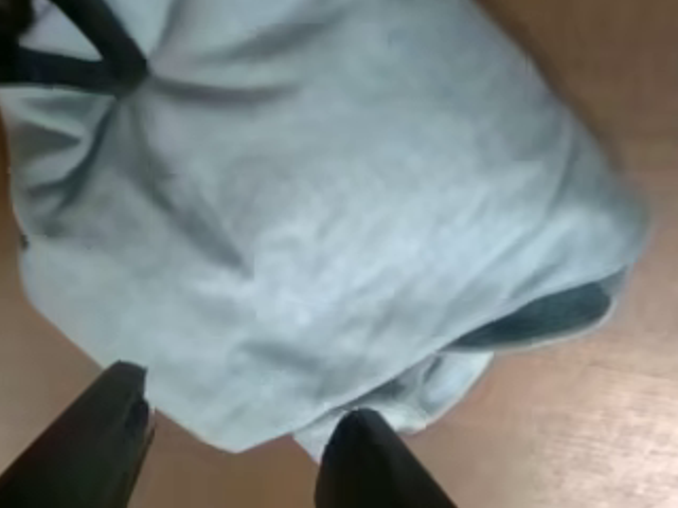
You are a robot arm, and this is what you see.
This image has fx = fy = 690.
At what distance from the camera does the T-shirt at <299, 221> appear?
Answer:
23.7 cm
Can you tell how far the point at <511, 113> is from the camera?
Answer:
23.3 cm
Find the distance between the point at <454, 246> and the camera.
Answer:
24.1 cm
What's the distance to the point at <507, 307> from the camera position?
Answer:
25.2 cm
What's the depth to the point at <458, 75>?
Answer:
23.1 cm
